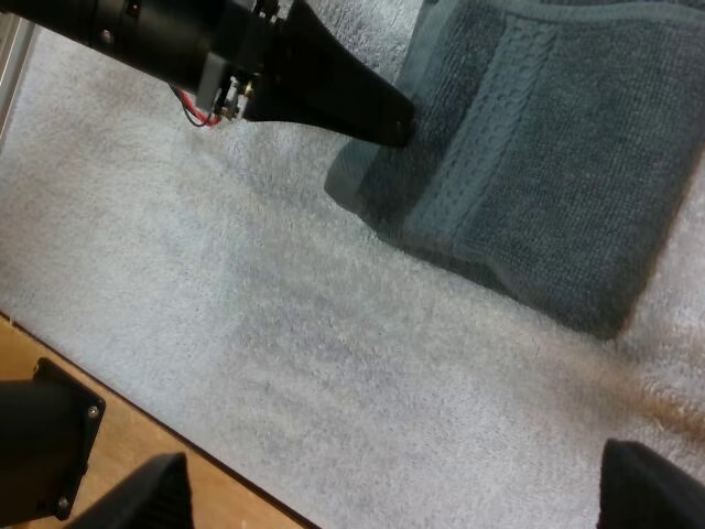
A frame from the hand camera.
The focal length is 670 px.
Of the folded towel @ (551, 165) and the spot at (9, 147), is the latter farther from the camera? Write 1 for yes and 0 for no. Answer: 1
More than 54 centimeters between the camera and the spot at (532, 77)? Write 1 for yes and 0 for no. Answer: 0
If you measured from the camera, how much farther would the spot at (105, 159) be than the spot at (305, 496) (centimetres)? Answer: 10.4
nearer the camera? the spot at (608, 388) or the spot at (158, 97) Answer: spot at (608, 388)
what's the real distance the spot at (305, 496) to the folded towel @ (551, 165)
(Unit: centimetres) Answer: 25.6
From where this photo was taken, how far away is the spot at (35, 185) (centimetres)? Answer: 58.1
